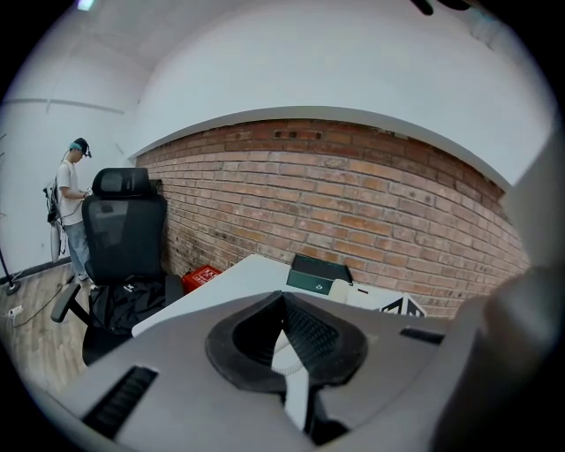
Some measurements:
point column 360, row 154 z distance from camera: 0.479 m
point column 259, row 132 range from camera: 0.612 m
point column 175, row 216 or point column 295, row 127 farther away: point column 175, row 216
point column 396, row 267 range from camera: 0.487 m
camera depth of point column 375, row 196: 0.486 m
